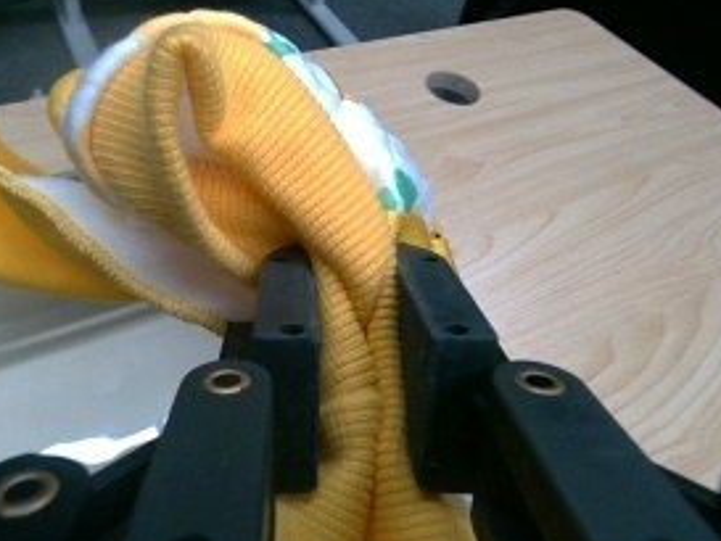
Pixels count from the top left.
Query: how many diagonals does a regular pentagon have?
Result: five
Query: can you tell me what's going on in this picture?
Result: a robotic gripper is pinching a bunched-up piece of ribbed fabric next to a wood-look table.
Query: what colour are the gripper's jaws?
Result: black
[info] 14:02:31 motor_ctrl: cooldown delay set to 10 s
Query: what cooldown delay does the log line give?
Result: 10 s
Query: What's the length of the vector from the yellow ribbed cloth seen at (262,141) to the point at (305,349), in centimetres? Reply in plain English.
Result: Approximately 3.6 centimetres.
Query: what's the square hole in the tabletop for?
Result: the hole is actually round, and its purpose isn't shown
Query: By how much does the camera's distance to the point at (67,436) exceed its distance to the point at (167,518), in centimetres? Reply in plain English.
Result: It's 20.2 centimetres farther away.
